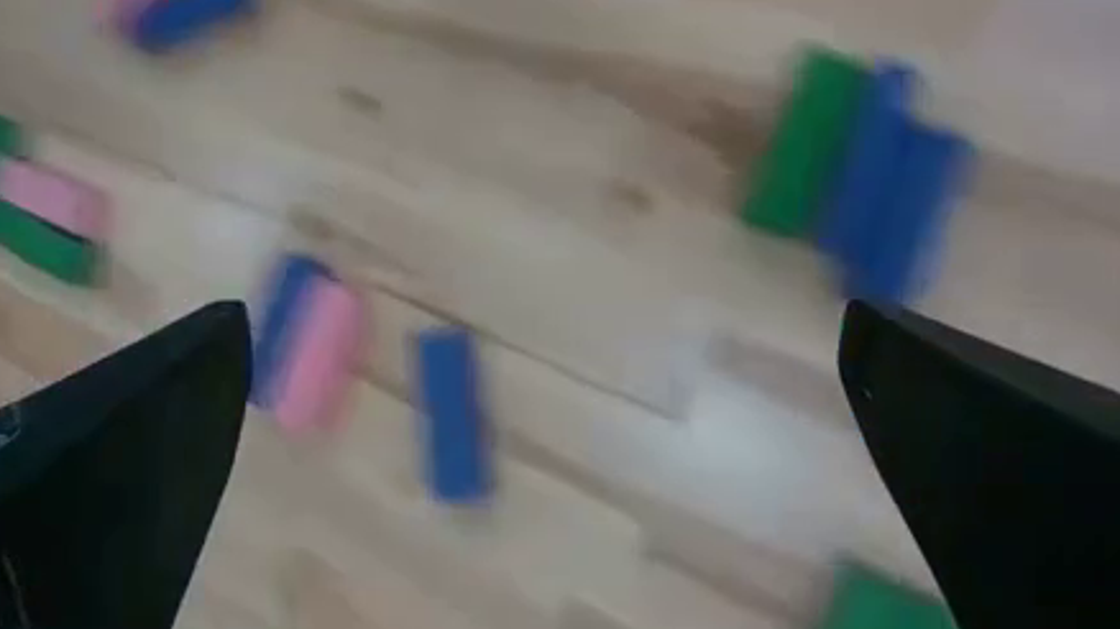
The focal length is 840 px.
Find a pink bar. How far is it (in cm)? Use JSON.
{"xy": [323, 351], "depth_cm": 39.4}
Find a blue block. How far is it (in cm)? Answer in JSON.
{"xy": [448, 361], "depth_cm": 37.2}
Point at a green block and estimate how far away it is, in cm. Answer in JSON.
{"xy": [793, 170], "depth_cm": 32.4}
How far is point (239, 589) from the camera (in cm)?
41.7
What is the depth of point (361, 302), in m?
0.40
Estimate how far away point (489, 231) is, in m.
0.38
